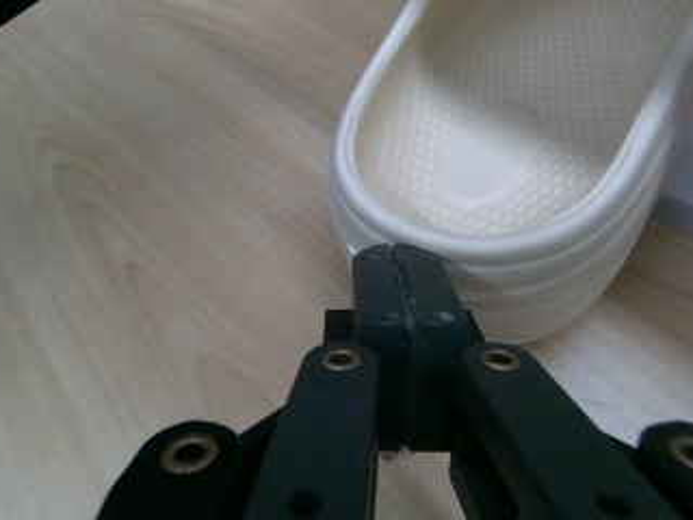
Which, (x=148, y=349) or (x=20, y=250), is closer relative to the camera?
(x=148, y=349)

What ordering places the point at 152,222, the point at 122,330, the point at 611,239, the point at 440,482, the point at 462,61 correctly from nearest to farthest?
1. the point at 611,239
2. the point at 440,482
3. the point at 462,61
4. the point at 122,330
5. the point at 152,222

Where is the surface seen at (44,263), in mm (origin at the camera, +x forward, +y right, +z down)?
(214, -137, 1)

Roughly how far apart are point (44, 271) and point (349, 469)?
0.211 metres

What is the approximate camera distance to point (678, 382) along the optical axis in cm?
13.2

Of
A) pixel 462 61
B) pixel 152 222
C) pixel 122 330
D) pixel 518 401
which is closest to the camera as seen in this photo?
pixel 518 401

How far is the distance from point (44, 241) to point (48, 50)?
0.521 feet

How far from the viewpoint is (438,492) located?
0.133m

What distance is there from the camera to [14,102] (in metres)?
0.284

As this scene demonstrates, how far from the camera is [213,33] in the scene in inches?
10.60

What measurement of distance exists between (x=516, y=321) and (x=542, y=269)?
0.026m

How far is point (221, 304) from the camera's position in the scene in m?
0.181

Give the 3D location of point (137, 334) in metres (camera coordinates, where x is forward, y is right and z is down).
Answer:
(0.184, -0.081, 0.029)

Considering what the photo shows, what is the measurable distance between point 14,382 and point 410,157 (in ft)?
0.579

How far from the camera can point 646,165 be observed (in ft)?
0.306

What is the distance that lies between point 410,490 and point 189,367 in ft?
0.290

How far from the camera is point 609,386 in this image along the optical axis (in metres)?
0.136

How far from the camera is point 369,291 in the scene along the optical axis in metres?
0.087

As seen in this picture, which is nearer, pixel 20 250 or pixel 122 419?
pixel 122 419

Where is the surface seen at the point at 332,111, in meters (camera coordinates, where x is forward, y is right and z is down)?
(0.217, -0.006, -0.068)

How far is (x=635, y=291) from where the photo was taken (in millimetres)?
147

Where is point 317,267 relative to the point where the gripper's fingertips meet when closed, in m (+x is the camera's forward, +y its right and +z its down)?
(0.067, -0.022, -0.004)

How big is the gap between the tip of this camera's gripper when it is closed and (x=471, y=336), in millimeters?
35

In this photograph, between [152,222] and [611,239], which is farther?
[152,222]

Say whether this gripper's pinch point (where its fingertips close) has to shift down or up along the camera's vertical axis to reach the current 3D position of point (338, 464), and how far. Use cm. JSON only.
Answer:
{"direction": "down", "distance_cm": 1.6}

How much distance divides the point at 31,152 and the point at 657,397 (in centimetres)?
30.4

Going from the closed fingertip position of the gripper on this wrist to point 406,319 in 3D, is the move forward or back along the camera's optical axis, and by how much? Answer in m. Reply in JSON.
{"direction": "back", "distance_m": 0.033}
